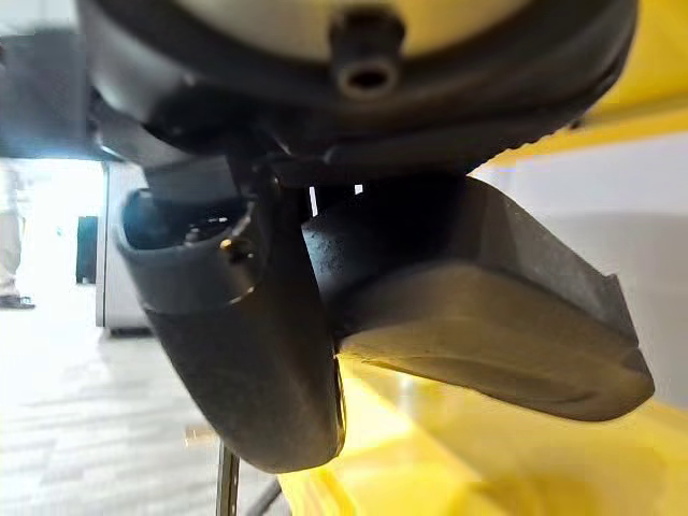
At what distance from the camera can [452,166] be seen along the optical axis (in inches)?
3.05

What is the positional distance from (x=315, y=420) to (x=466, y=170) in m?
0.073

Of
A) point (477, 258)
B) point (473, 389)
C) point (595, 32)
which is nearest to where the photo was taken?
point (595, 32)

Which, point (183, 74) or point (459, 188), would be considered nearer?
point (183, 74)

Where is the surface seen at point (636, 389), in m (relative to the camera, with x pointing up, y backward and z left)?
(-0.041, -0.110, -0.100)

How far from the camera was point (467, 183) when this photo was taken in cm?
8.9

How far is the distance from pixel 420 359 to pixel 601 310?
0.169ft

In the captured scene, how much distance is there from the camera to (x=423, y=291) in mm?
76

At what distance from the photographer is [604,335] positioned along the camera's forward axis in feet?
0.299

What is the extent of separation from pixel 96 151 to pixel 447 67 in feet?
0.710

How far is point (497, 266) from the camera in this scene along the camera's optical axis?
0.074 meters

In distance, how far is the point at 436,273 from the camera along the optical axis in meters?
0.074

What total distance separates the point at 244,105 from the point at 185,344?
0.132ft

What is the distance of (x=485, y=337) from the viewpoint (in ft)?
0.276

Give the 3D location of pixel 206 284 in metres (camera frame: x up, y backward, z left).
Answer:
(-0.002, -0.049, 0.021)

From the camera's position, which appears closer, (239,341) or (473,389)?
(239,341)

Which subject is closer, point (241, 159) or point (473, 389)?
point (241, 159)

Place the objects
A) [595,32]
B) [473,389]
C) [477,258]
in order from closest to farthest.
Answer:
1. [595,32]
2. [477,258]
3. [473,389]

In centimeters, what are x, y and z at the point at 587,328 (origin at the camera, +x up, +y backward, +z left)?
(-1.6, -8.8, -6.7)

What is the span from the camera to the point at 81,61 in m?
0.194

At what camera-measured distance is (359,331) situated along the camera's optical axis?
3.20 inches

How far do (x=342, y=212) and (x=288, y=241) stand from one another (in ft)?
0.136
